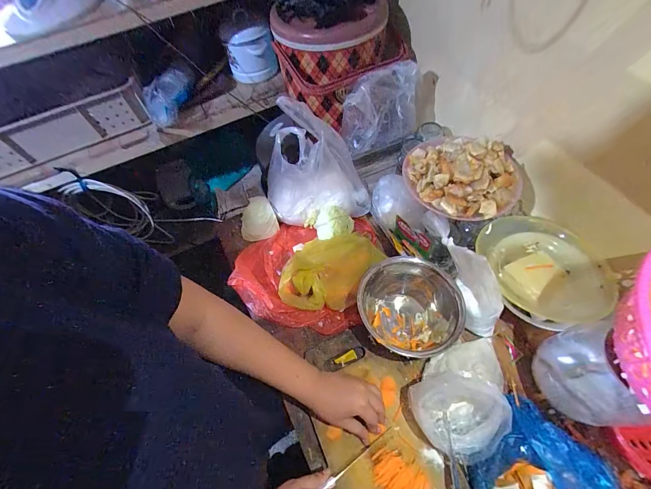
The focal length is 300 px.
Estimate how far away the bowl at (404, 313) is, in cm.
53.2
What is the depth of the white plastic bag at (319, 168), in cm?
59.2
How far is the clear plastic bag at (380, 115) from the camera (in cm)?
74.0
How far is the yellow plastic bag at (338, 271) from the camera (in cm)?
58.3
